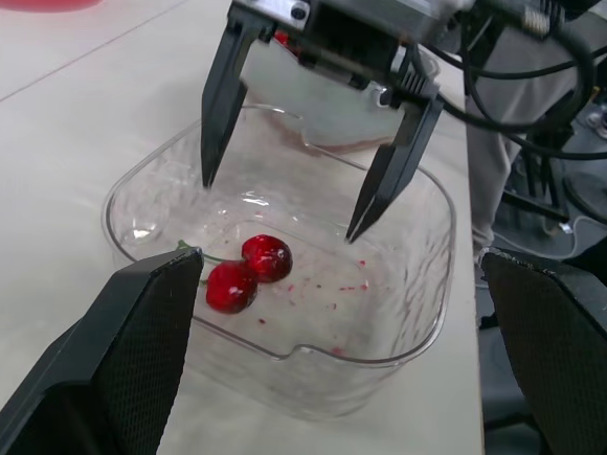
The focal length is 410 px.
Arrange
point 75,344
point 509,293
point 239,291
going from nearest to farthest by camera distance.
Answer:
point 75,344, point 509,293, point 239,291

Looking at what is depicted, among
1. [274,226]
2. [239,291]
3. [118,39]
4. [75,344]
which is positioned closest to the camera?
[75,344]

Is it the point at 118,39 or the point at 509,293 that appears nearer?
the point at 509,293

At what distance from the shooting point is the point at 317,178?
33.4 cm

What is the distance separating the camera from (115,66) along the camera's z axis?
0.391 metres

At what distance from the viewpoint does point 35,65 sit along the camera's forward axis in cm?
36.1

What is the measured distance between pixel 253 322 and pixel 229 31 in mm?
148

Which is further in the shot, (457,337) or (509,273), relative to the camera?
(457,337)

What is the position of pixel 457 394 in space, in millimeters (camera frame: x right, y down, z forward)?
(88, 96, 233)

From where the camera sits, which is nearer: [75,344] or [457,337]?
[75,344]

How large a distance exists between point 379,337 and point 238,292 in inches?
3.51

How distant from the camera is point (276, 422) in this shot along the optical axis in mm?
197

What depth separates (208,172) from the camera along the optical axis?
0.203m

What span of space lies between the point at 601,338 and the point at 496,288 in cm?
3.1

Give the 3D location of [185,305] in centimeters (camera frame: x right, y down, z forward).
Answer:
(-2.6, 1.7, 9.0)

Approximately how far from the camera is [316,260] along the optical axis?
27.5 centimetres

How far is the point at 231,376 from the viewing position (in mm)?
206

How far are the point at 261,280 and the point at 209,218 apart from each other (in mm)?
61

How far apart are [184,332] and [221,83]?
0.117 meters

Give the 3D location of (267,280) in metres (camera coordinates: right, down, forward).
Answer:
(-0.022, 0.032, 0.248)

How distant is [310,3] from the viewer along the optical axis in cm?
16.0

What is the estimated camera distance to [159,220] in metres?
0.256

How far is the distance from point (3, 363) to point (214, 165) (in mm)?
132
